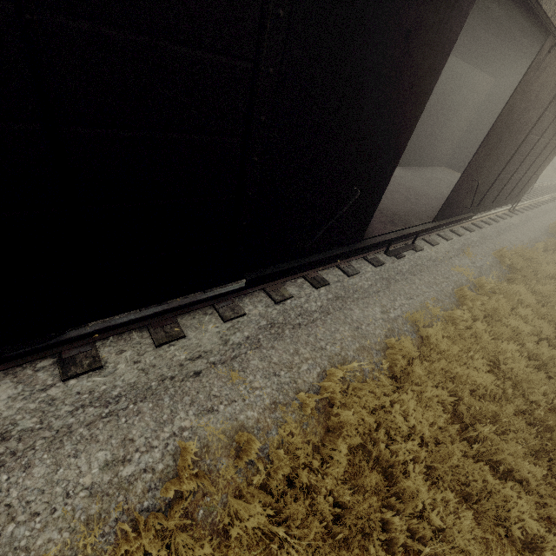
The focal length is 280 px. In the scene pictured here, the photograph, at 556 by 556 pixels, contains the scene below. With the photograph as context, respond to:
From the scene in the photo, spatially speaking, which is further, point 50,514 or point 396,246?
point 396,246

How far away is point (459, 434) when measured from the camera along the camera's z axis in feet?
14.9

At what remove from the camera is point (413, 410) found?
4.42m

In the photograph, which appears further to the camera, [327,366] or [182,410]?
[327,366]

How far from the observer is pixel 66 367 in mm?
3273

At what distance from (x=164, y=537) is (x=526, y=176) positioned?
13.0 m

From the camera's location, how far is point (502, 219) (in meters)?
12.9

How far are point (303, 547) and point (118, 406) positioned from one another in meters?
2.48

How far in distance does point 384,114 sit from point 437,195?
639cm

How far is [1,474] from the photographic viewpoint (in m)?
2.59

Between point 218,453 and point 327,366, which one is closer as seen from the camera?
point 218,453

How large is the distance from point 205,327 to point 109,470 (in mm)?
1966

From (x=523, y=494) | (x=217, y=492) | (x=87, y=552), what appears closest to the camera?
(x=87, y=552)

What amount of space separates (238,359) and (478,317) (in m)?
6.13

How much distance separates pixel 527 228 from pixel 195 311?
16116mm

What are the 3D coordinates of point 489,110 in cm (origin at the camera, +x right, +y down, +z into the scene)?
(848, -670, 1114)

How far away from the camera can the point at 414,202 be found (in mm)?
7352

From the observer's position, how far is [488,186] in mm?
7324

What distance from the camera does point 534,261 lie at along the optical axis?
927cm

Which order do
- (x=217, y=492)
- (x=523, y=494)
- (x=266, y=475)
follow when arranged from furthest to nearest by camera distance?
(x=523, y=494), (x=266, y=475), (x=217, y=492)

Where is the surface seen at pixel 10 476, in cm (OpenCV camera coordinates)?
(-249, 185, 260)

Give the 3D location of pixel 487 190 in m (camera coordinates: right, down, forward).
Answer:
(5.71, -2.38, 7.57)

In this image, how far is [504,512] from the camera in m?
3.49
